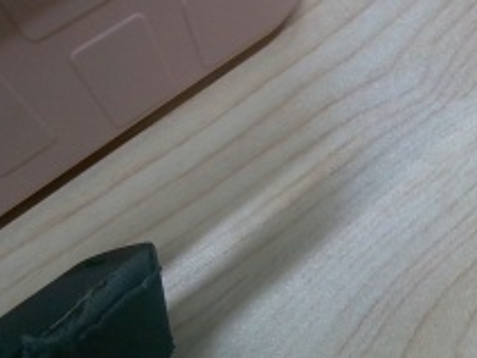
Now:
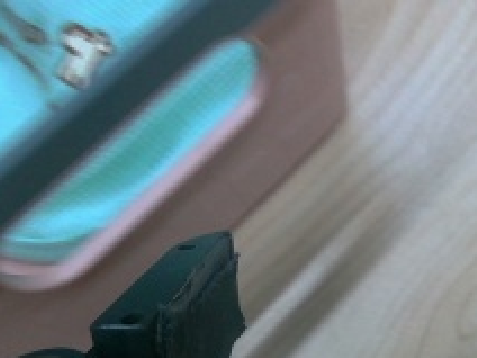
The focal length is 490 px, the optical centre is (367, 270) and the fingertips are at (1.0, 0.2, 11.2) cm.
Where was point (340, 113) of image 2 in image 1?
[294, 8]
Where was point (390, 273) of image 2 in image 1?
[346, 257]
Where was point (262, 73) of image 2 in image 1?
out of view
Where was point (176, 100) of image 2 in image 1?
out of view
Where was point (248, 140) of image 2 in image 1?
out of view
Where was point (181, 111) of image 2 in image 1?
out of view
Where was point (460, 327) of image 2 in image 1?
out of view
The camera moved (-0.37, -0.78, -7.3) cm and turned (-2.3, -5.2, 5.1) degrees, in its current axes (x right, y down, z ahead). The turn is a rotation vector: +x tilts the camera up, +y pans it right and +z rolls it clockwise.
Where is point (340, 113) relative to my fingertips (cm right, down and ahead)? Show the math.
In image 1: (294, 8)
Lens distortion: small
With the camera's turn undone = (294, 8) rotated by (2.3, 5.2, -5.1) degrees = (314, -9)
Parallax in y = -9 - 113 = -122 px
Pixels from centre = -9 - 270 = -279 px
Depth = (focal length * move down - pixels from centre * move ahead) / parallax = (490 * (-0.78) - (-279) * (-7.3)) / (-122) = (-382.2 - 2036.7) / (-122) = -2418.9 / (-122) = 19.8 cm
Right of the camera = (x - centre x) * depth / focal length = (340 - 367) * 19.8 / 490 = -1.1 cm
Down from the camera = (y - centre y) * depth / focal length = (113 - 270) * 19.8 / 490 = -6.3 cm
From the fingertips = (right, down, depth) - fingertips = (-1.1, -6.3, 19.8) - (1.0, 0.2, 11.2) = (-2.1, -6.5, 8.6) cm
Between the fingers? no
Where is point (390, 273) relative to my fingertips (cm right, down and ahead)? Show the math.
In image 1: (346, 257)
Lens distortion: small
With the camera's turn undone = (346, 257) rotated by (2.3, 5.2, -5.1) degrees = (388, 237)
Parallax in y = 237 - 273 = -36 px
Pixels from centre = 237 - 270 = -33 px
Depth = (focal length * move down - pixels from centre * move ahead) / parallax = (490 * (-0.78) - (-33) * (-7.3)) / (-36) = (-382.2 - 240.9) / (-36) = -623.1 / (-36) = 17.3 cm
Right of the camera = (x - centre x) * depth / focal length = (390 - 367) * 17.3 / 490 = 0.8 cm
Down from the camera = (y - centre y) * depth / focal length = (273 - 270) * 17.3 / 490 = 0.1 cm
From the fingertips = (right, down, depth) - fingertips = (0.8, 0.1, 17.3) - (1.0, 0.2, 11.2) = (-0.2, -0.1, 6.1) cm
Between the fingers? no
